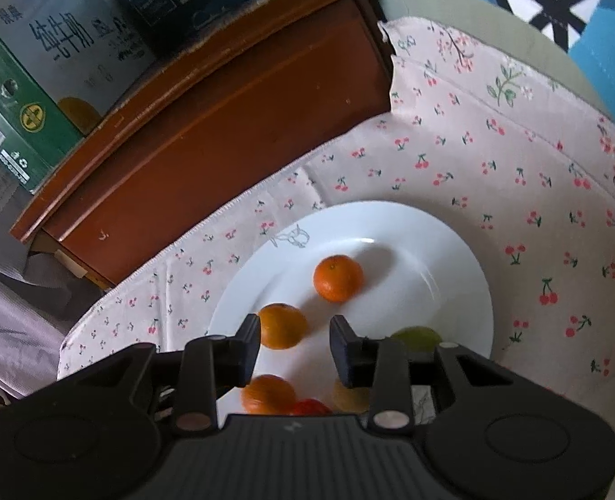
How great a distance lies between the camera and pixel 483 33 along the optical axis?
6.23 inches

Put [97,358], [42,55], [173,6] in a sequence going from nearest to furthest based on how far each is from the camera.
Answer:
[42,55], [97,358], [173,6]

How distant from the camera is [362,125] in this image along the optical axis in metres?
0.322

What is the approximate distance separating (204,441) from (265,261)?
0.228 meters

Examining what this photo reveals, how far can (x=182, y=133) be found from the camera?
0.296 m

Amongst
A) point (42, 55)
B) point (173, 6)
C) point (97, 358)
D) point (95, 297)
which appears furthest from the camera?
point (95, 297)

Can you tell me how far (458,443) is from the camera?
4.8 centimetres

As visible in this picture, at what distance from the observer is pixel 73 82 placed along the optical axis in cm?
25.1

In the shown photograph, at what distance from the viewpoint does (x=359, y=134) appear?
322 mm

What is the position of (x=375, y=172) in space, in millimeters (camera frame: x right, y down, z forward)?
(62, -70, 293)

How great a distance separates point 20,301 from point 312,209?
0.541 meters

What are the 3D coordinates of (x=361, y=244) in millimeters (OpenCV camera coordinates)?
(40, -4, 247)

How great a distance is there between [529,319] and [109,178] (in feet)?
1.252

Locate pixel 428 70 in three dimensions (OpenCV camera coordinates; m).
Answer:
(0.105, -0.152, 0.244)

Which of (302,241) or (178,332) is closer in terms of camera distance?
(302,241)

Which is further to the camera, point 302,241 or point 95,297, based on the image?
point 95,297

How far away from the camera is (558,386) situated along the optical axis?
0.428 ft

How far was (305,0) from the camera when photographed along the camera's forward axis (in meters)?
0.228

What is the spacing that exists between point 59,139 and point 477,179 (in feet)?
1.231

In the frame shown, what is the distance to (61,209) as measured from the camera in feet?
0.997

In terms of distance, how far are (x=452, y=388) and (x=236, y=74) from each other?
29.7 cm

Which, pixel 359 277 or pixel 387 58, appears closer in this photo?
pixel 359 277

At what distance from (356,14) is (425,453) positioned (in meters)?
0.334
